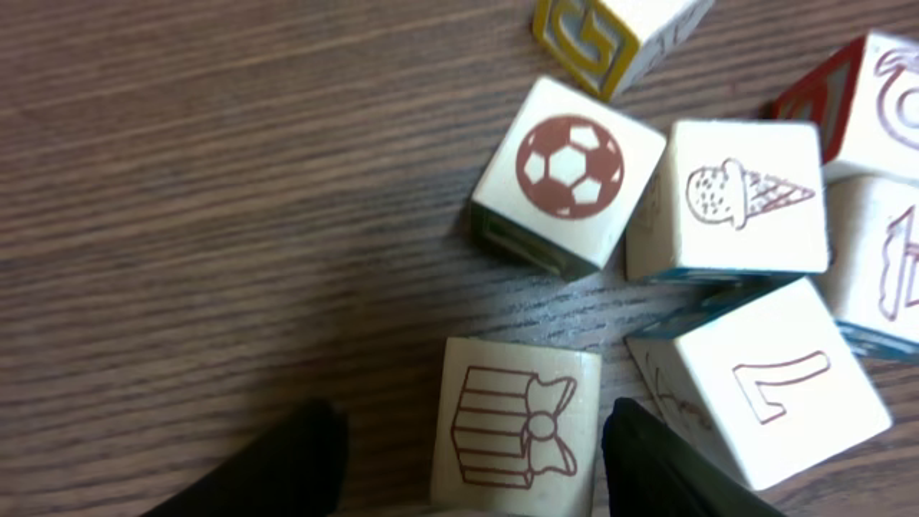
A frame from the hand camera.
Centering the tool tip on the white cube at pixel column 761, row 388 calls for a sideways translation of two inches to the right.
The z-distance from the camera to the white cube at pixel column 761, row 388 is three inches.
